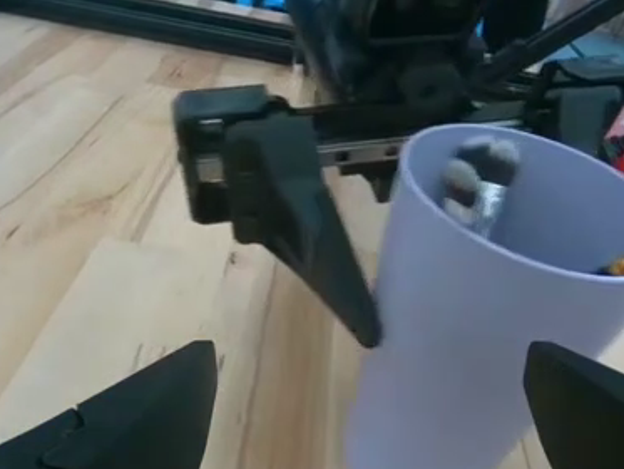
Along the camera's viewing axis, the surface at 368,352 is 18.1cm out.
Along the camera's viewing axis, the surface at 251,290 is 29.0cm out.
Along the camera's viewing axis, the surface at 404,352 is 15.7cm out.
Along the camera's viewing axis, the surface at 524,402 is 15.0cm out.
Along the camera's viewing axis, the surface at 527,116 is 22.3cm out.
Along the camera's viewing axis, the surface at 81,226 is 31.1cm out.
